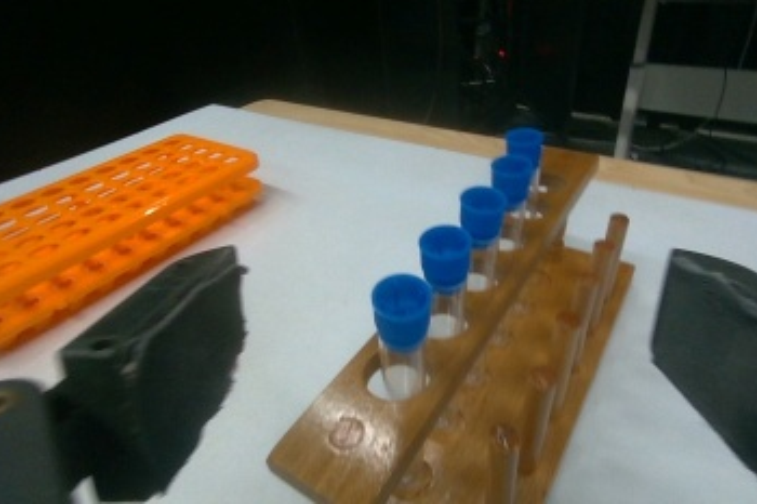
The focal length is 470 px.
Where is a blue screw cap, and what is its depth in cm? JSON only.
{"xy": [442, 239], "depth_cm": 15.0}
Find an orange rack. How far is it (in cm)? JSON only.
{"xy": [42, 252], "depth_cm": 31.3}
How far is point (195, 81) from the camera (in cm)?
136.1
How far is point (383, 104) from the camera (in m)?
1.683
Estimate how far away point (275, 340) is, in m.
0.291
